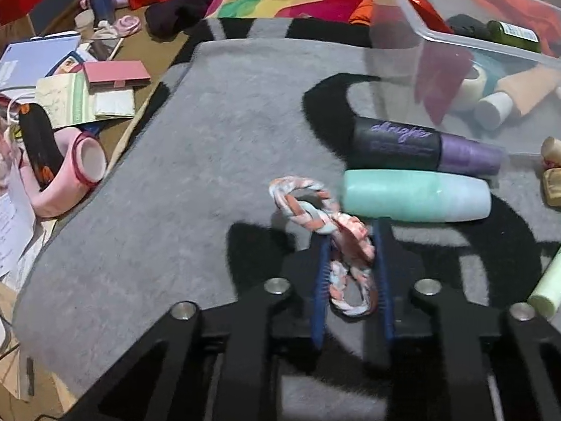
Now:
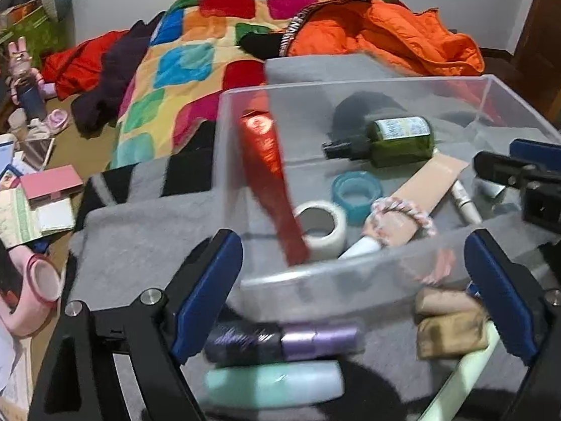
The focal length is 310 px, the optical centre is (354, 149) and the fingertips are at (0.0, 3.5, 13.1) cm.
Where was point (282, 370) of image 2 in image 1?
[435, 178]
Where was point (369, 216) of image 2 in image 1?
[497, 82]
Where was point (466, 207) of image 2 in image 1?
out of view
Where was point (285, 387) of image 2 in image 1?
[438, 195]
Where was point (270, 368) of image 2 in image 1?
[423, 175]
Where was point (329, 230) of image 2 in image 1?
[473, 77]
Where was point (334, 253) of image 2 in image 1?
[475, 95]
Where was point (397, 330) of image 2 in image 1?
[524, 176]
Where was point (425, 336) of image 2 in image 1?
[553, 180]
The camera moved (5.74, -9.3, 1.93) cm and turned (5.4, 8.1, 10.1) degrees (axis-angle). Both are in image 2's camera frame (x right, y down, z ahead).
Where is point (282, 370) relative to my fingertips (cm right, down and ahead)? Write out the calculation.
In image 1: (435, 178)
Lens distortion: too large to triangulate
Depth by eye ≈ 12.5 cm
Right of the camera ≈ -3.7 cm
Down from the camera ≈ 11.3 cm
Offset = (right, down, depth) − fingertips = (-3.7, 11.3, 12.5) − (0.0, 3.5, 13.1) = (-3.7, 7.8, -0.6) cm
Between the fingers? no
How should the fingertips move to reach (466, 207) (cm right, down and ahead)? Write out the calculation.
In image 1: out of view, so can't triangulate
Depth by eye ≈ 23.6 cm
Right of the camera ≈ 9.1 cm
Down from the camera ≈ 4.7 cm
Offset = (right, down, depth) − fingertips = (9.1, 4.7, 23.6) − (0.0, 3.5, 13.1) = (9.1, 1.2, 10.5) cm
Between the fingers? no
